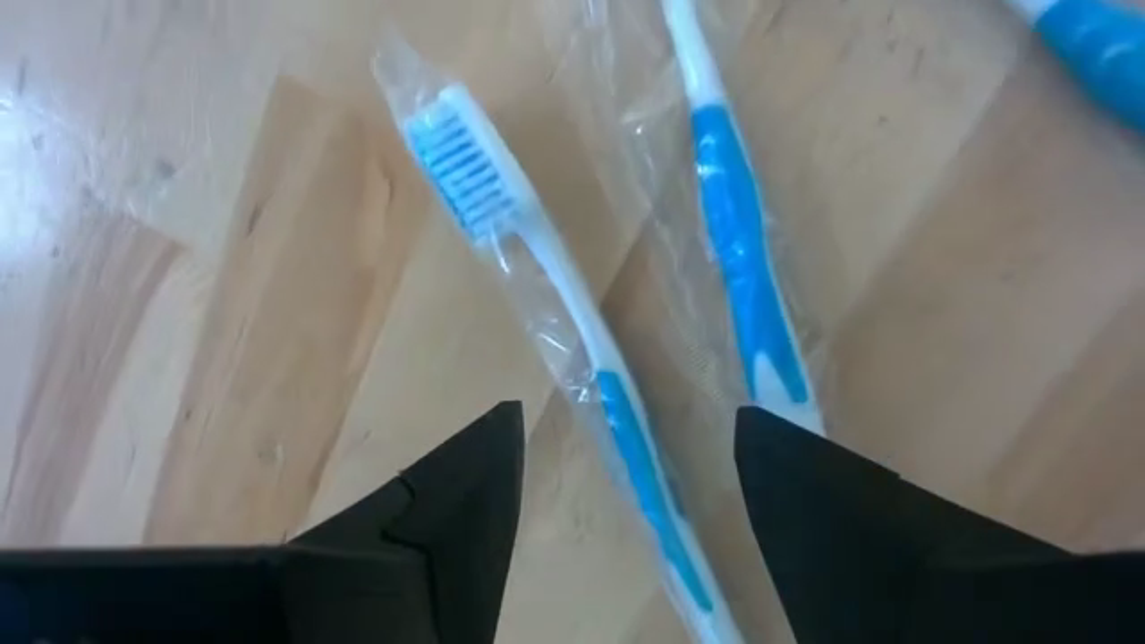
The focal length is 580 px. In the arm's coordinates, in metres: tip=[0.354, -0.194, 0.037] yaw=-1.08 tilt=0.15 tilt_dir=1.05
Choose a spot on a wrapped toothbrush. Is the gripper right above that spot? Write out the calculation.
Wrapped toothbrush: at (544, 338)
Going straight down, the gripper lands at: (630, 396)
Offset right in the picture: about -0.019 m
Offset up in the picture: about 0.011 m
Picture right, in the arm's axes = (cos(yaw), sin(yaw)) = (cos(-1.08), sin(-1.08)) = (0.471, -0.882)
Picture up, in the arm's axes = (-sin(yaw), cos(yaw)) = (0.882, 0.471)
Move = offset right * picture right + offset up * picture up = -0.019 * (0.471, -0.882) + 0.011 * (0.882, 0.471) = (0.001, 0.022) m
Target = tip + move = (0.354, -0.194) + (0.001, 0.022) = (0.355, -0.172) m
Length of the move = sqrt(0.001^2 + 0.022^2) = 0.022 m
Lined up (within 0.02 m)? 0.022 >= 0.02, so no
